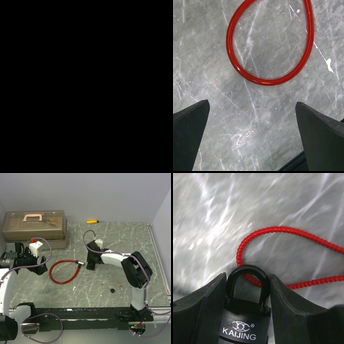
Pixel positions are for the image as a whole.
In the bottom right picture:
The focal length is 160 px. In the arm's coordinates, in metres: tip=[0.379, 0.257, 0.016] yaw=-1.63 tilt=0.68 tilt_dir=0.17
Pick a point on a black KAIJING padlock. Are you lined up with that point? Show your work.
Black KAIJING padlock: pixel (243, 323)
Where the gripper would land if lowered straight down: (248, 275)
Error right in the image ≈ -0.001 m
Error up in the image ≈ -0.038 m
Image right, in the arm's axes = (cos(yaw), sin(yaw)) = (cos(-1.63), sin(-1.63)) = (-0.059, -0.998)
Image up, in the arm's axes = (-sin(yaw), cos(yaw)) = (0.998, -0.059)
Move = error right × image right + error up × image up = -0.001 × (-0.059, -0.998) + (-0.038) × (0.998, -0.059) = (-0.038, 0.003) m
New position = tip + move = (0.379, 0.257) + (-0.038, 0.003) = (0.341, 0.260) m
Distance to move = √((-0.038)² + 0.003²) = 0.038 m
Lined up (within 0.02 m)? 0.038 ≥ 0.02, so no
